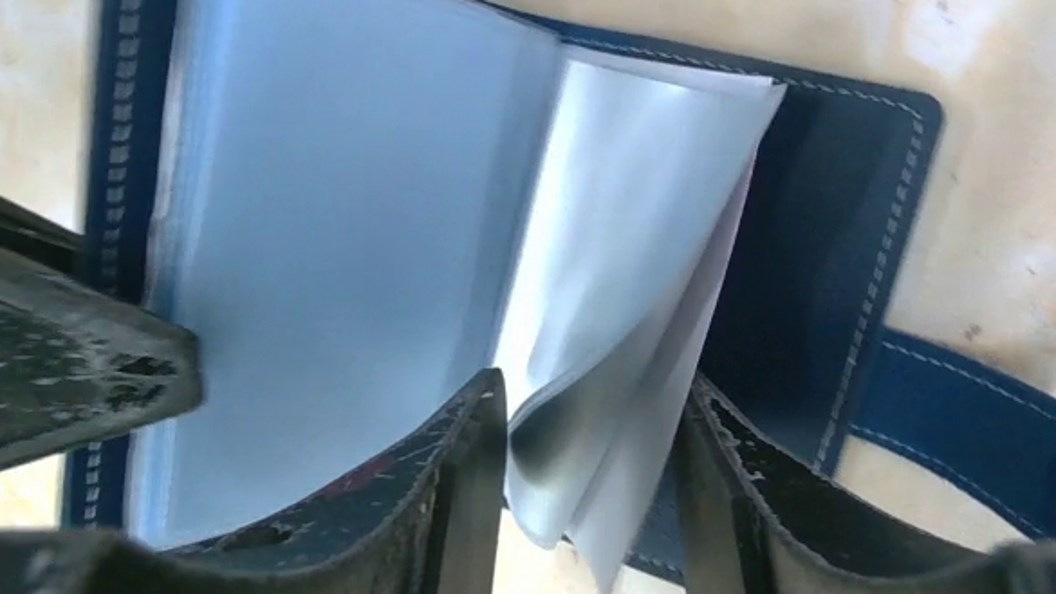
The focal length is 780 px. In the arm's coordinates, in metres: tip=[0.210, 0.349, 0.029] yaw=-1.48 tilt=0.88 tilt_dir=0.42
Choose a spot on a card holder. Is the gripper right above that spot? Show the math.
Card holder: pixel (831, 378)
Going straight down, the gripper lands at: (589, 383)
Gap right in the image ≈ 0.043 m
Gap up in the image ≈ 0.002 m
Image right, in the arm's axes = (cos(yaw), sin(yaw)) = (cos(-1.48), sin(-1.48)) = (0.091, -0.996)
Image up, in the arm's axes = (-sin(yaw), cos(yaw)) = (0.996, 0.091)
Move = gap right × image right + gap up × image up = 0.043 × (0.091, -0.996) + 0.002 × (0.996, 0.091) = (0.006, -0.043) m
New position = tip + move = (0.210, 0.349) + (0.006, -0.043) = (0.216, 0.306) m
Distance to move = √(0.006² + (-0.043)²) = 0.043 m
Lined up (within 0.02 m)? 0.043 ≥ 0.02, so no
